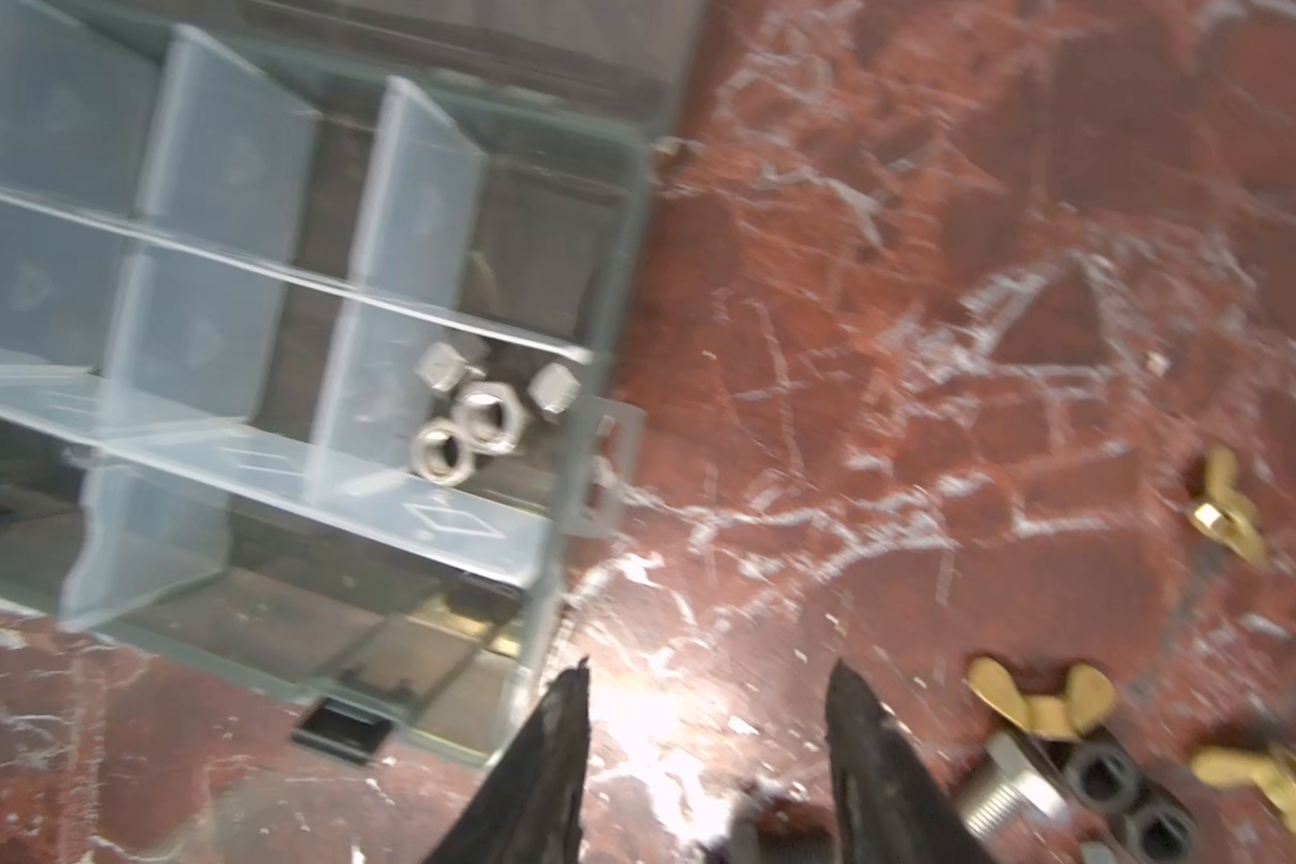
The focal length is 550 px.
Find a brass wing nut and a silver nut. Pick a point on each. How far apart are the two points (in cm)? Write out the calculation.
Brass wing nut: pixel (1051, 717), depth ≈ 19.4 cm
Silver nut: pixel (488, 409), depth ≈ 20.4 cm
Gap in the image plane ≈ 22.9 cm
Depth gap = 20.4 − 19.4 = 1.0 cm
Straight-line distance = √(gap in the image plane² + depth gap²) = √(22.9² + 1.0²) = 22.9 cm
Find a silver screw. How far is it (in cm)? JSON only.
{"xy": [1013, 785], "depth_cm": 18.9}
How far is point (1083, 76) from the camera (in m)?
0.201
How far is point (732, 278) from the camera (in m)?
0.214
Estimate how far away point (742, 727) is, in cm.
21.8
